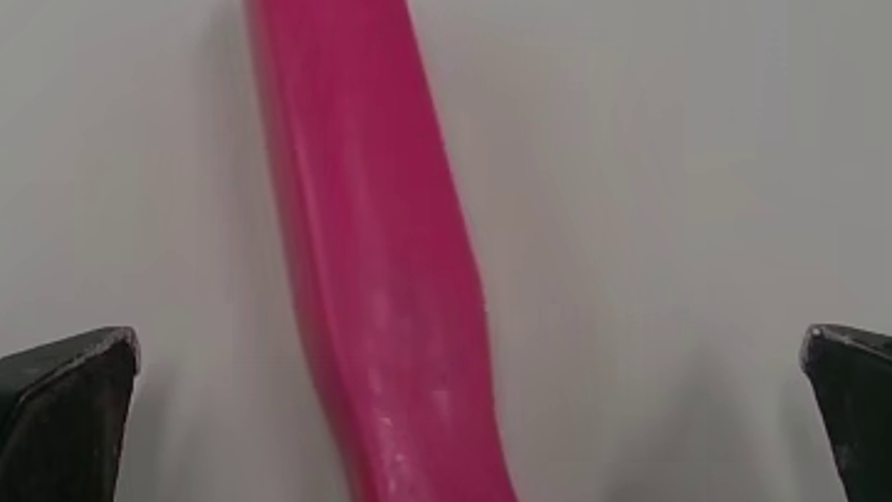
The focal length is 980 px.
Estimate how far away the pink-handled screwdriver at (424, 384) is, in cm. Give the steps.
True size ~ 1.8 cm
Edges: (325, 406), (492, 370)
Size in pixels = sqrt((492 - 325)**2 + (406 - 370)**2) = 171 px
Depth = focal length * true size / size in pixels = 980 * 1.8 / 171 = 10.3 cm
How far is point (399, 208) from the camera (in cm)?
10.8
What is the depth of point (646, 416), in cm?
11.6
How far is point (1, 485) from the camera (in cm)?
6.7
